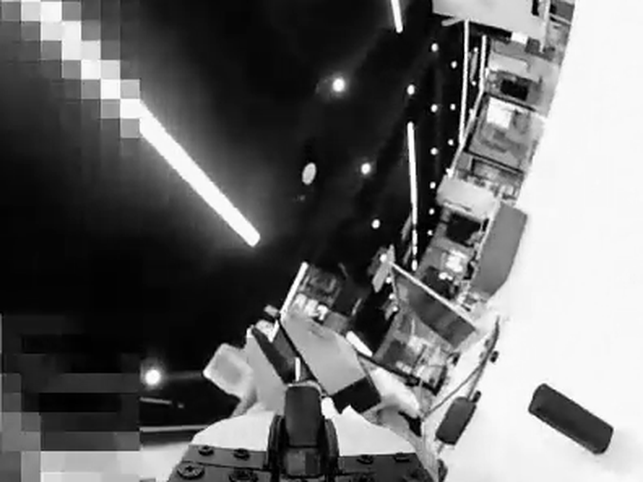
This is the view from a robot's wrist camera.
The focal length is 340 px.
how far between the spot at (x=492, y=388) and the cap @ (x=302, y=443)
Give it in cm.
44.7 cm
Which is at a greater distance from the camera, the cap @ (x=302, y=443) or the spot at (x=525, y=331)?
The spot at (x=525, y=331)
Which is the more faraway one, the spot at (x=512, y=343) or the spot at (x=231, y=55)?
The spot at (x=231, y=55)
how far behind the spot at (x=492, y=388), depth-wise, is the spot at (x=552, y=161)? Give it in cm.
21.3 cm
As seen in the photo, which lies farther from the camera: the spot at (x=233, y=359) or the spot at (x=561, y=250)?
The spot at (x=233, y=359)
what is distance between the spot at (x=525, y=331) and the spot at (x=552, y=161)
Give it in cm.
46.3 cm
